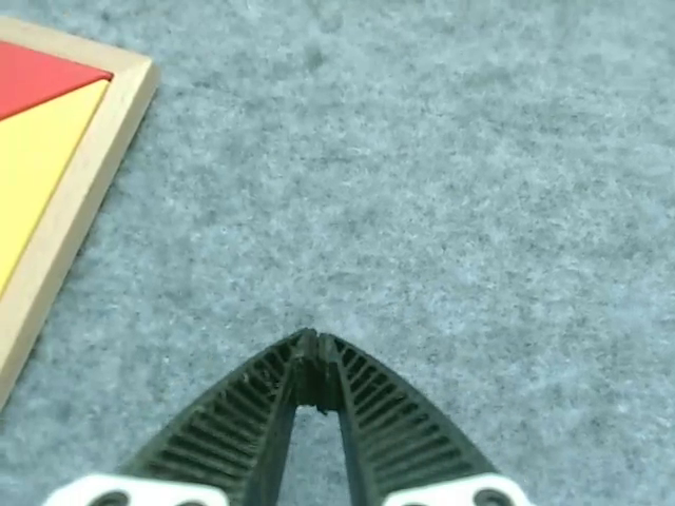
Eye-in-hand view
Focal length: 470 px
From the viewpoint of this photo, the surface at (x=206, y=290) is 14 centimetres away.
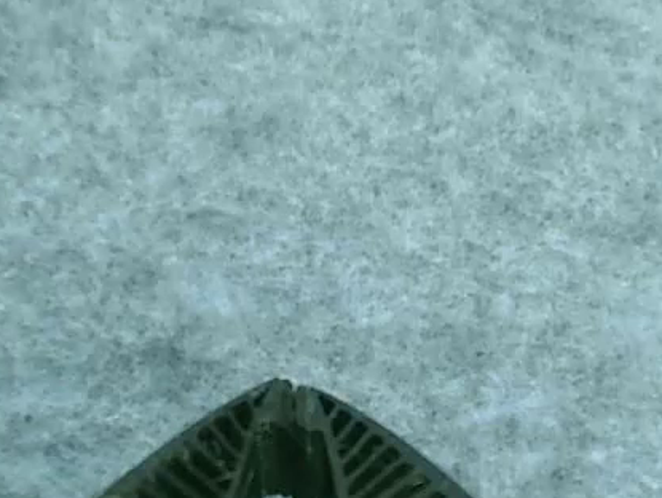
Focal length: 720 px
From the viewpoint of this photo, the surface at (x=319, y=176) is 14 centimetres away.
